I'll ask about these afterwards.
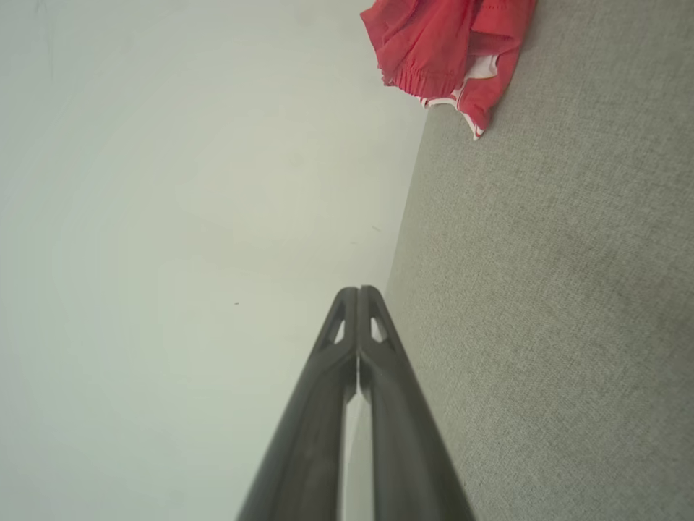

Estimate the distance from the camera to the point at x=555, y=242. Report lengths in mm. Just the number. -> 184
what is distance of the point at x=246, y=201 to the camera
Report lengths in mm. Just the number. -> 622
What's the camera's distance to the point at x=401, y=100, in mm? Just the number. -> 568
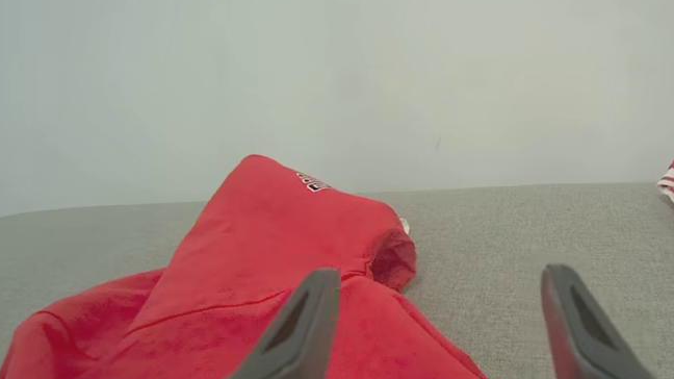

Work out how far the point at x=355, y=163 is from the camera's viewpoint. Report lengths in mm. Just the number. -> 688
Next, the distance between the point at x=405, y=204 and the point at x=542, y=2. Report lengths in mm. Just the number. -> 281
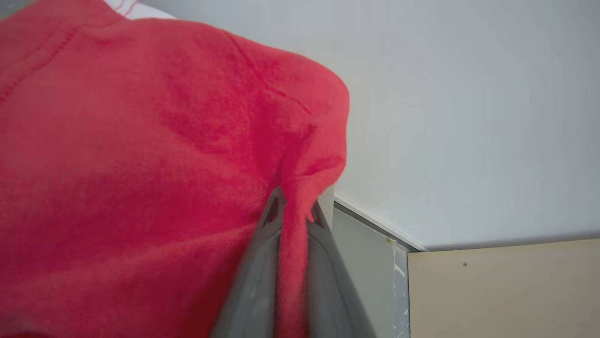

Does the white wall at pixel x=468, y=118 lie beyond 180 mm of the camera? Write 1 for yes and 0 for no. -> 1
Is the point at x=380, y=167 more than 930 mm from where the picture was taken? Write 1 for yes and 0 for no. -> 0
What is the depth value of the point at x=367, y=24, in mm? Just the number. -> 294
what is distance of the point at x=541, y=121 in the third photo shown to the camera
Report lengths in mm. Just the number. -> 357
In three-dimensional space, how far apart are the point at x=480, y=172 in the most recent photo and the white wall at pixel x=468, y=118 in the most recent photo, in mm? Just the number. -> 157
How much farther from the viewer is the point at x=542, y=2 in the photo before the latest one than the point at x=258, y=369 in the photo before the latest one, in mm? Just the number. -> 462
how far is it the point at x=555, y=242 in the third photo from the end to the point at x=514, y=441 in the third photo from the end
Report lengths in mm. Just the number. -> 114
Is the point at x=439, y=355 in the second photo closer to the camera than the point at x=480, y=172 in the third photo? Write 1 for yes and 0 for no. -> 1
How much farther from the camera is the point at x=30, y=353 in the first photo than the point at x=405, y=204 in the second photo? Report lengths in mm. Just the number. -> 182
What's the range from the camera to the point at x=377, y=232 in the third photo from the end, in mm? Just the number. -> 642
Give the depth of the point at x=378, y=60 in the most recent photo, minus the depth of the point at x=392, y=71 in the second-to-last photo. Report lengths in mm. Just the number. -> -304
